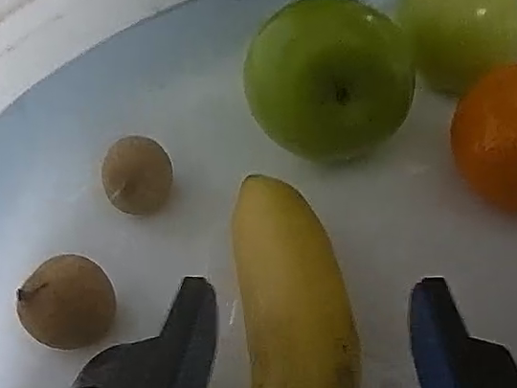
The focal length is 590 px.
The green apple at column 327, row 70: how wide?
A grasp on the green apple at column 327, row 70 requires a jaw opening of about 5.0 cm.
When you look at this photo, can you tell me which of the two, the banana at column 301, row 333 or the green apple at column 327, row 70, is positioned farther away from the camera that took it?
Looking at the banana at column 301, row 333 and the green apple at column 327, row 70, the one further back is the green apple.
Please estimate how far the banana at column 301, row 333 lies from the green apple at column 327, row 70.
The vector from the banana at column 301, row 333 to the green apple at column 327, row 70 has a length of 7.3 cm.
